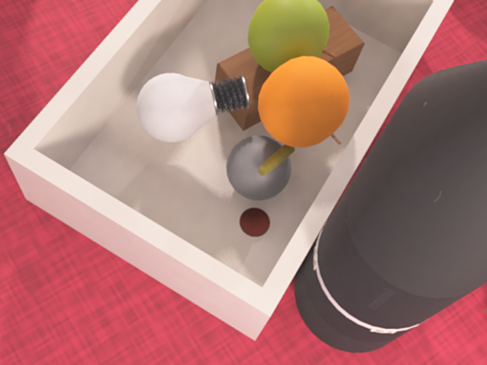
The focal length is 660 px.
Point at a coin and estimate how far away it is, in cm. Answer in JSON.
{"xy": [254, 222], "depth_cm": 50.2}
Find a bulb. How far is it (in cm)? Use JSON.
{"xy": [186, 104], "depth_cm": 46.2}
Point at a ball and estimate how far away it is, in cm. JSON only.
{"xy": [249, 165], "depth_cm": 47.3}
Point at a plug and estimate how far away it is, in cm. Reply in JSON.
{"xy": [275, 160], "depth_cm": 46.5}
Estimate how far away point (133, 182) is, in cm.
50.7
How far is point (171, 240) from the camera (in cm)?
41.5
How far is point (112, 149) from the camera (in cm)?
51.6
